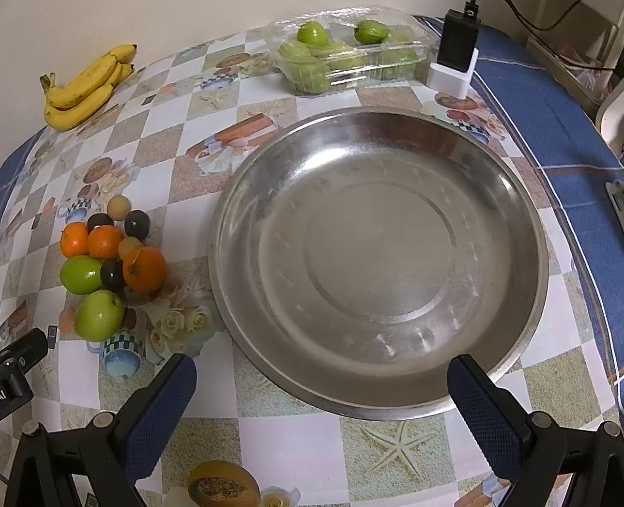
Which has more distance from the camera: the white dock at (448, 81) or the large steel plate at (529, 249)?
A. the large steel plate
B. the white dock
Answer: B
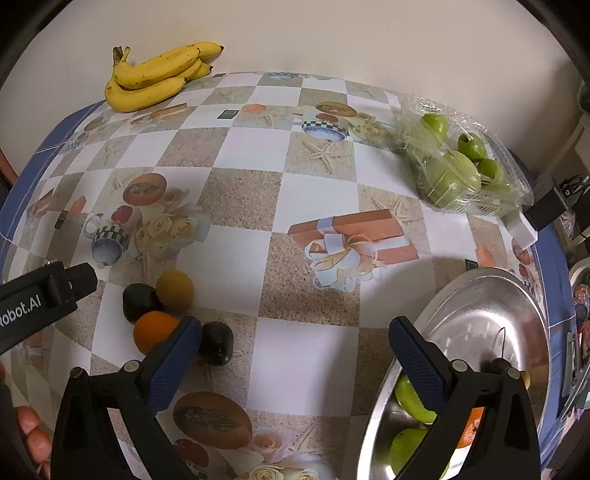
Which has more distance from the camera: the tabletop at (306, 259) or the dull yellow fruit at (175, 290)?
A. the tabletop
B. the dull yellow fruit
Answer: A
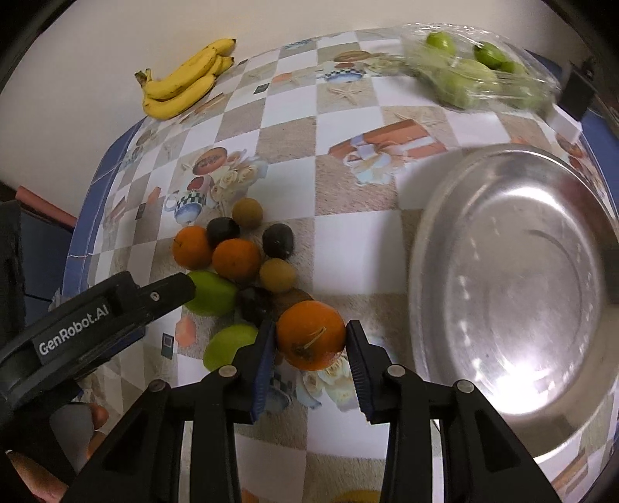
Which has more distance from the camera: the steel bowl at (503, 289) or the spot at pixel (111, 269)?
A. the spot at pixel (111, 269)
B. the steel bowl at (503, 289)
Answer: A
